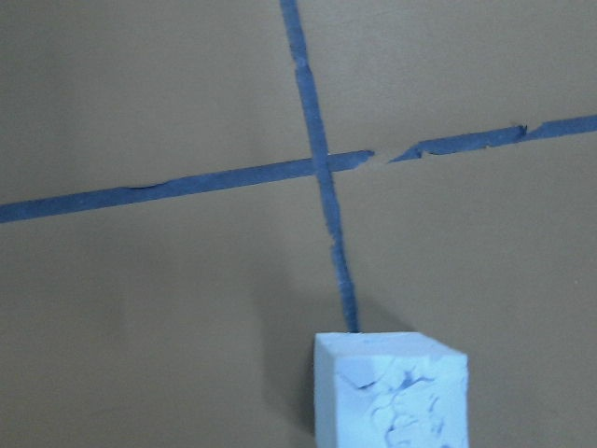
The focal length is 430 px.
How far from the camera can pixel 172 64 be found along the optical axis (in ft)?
0.825

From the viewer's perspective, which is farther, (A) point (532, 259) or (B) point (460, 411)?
(A) point (532, 259)

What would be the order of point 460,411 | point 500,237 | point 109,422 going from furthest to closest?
point 500,237
point 109,422
point 460,411

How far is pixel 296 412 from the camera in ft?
0.801

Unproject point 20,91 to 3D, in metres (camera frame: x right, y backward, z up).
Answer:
(-0.157, -0.243, 0.076)

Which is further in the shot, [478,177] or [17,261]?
[478,177]

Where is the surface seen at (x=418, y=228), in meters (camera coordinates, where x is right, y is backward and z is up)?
(0.071, -0.257, -0.001)

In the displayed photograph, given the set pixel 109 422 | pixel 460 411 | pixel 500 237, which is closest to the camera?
pixel 460 411

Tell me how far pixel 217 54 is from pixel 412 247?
0.161 m

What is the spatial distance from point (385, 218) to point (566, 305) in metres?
0.122

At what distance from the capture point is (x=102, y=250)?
9.51 inches

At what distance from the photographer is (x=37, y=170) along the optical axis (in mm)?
242

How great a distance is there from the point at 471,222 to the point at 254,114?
0.473 feet

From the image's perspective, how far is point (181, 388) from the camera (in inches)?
9.44

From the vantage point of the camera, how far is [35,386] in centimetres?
23.4

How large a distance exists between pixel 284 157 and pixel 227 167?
3.4 cm

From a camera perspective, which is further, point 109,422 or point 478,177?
point 478,177

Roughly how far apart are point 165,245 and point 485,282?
0.188m

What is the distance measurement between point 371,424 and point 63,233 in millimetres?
189

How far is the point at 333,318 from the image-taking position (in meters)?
0.249

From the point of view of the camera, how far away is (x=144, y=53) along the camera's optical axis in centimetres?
25.0

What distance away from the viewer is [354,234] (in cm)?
25.3

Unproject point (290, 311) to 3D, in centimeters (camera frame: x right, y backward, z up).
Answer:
(-0.5, -24.8, -4.8)
